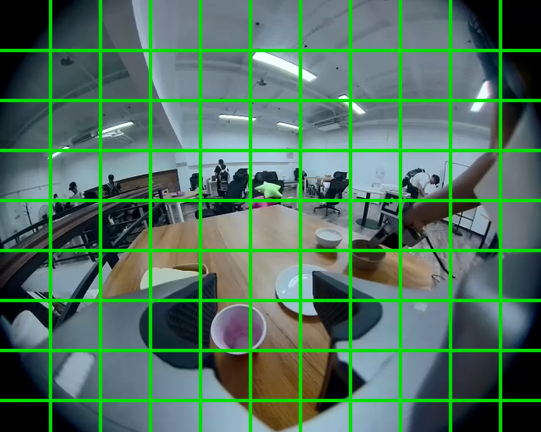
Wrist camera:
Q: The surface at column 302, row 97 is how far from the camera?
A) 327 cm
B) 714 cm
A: A) 327 cm
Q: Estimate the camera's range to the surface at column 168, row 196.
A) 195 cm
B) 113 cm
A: A) 195 cm
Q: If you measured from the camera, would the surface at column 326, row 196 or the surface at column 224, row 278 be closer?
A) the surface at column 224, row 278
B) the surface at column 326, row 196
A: A) the surface at column 224, row 278
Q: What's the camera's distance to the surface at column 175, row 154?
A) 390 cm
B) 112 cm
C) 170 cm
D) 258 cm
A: A) 390 cm
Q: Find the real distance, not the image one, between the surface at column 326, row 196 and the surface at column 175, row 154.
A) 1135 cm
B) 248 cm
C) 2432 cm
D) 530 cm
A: D) 530 cm
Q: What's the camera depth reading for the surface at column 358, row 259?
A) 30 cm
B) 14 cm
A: A) 30 cm
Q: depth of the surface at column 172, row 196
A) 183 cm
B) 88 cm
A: A) 183 cm
